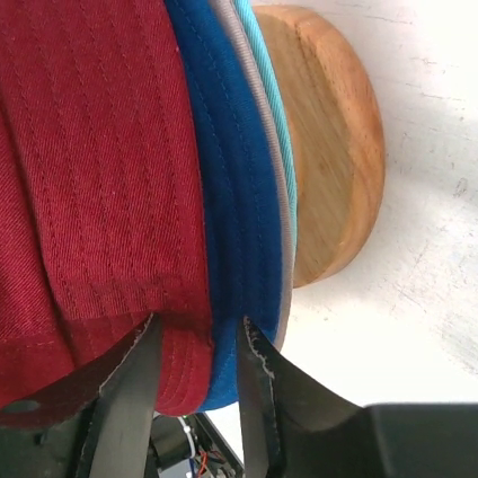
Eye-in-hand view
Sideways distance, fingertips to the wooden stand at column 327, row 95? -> Right by 5.2 cm
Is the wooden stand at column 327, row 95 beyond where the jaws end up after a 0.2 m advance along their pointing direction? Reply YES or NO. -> NO
